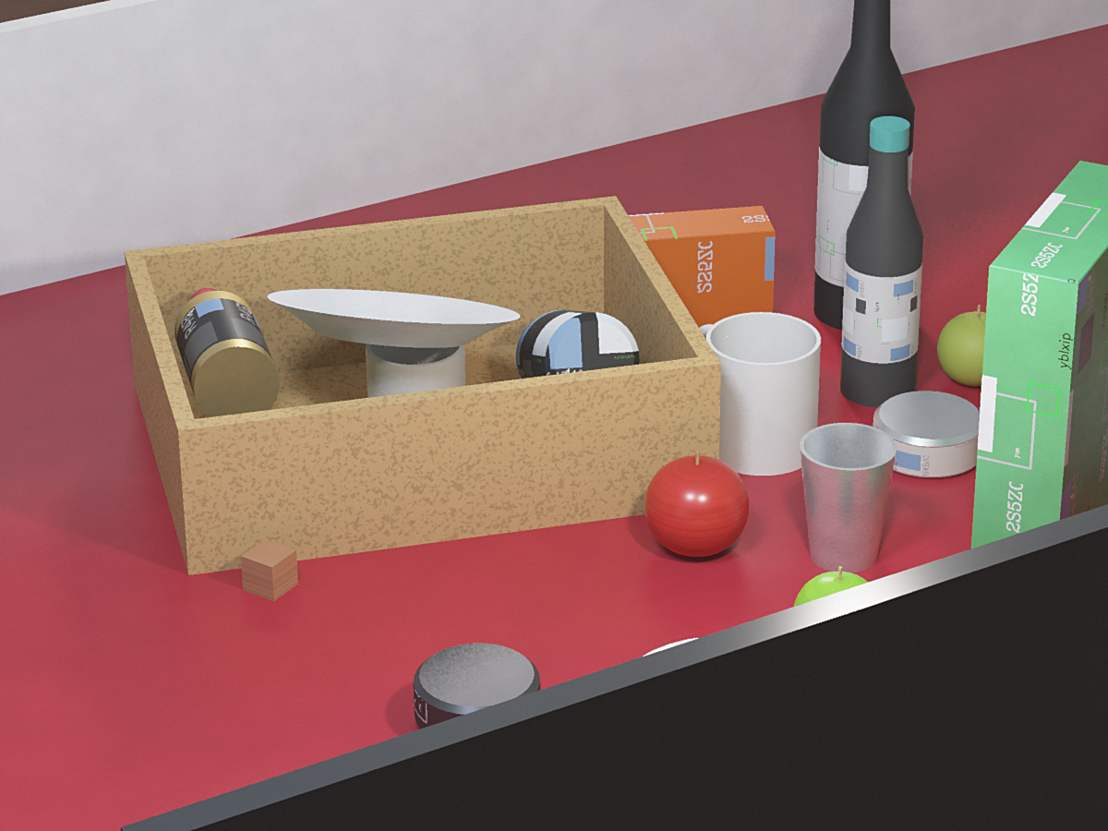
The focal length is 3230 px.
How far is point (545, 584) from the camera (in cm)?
232.8
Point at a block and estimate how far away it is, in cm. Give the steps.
Position in the image: (270, 570)
Edges: (268, 540), (271, 599)
Span in the image = √((271 - 268)² + (599 - 540)²) = 59 px
True span ≈ 4.4 cm
Distance = focal length × true span / span in the image = 3230 × 4.4 / 59 = 240.9 cm
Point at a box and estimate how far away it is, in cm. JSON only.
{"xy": [1046, 367], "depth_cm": 215.3}
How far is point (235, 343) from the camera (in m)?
2.372
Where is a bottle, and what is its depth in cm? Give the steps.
Position in the image: (883, 276)
Edges: (877, 407), (890, 117)
Span in the image = √((890 - 877)² + (407 - 117)²) = 290 px
True span ≈ 23.7 cm
Distance = focal length × true span / span in the image = 3230 × 23.7 / 290 = 264.0 cm
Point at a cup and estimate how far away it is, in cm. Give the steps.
Position in the image: (846, 493)
Edges: (848, 423), (848, 572)
Span in the image = 572 - 423 = 149 px
True span ≈ 10.8 cm
Distance = focal length × true span / span in the image = 3230 × 10.8 / 149 = 234.1 cm
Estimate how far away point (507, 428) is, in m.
2.350
